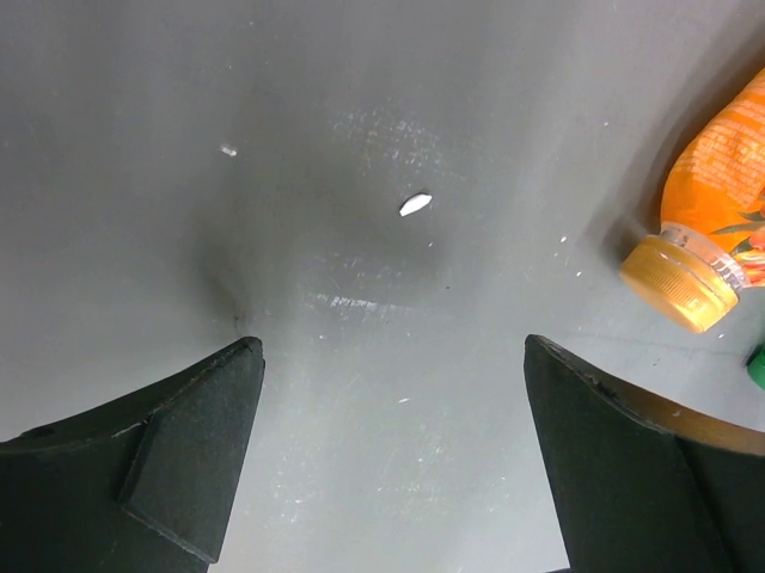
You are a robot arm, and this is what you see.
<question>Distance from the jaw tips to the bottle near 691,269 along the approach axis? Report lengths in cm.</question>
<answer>about 3.4 cm</answer>
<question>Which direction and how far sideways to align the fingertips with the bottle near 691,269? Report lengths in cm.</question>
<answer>11.0 cm to the right</answer>
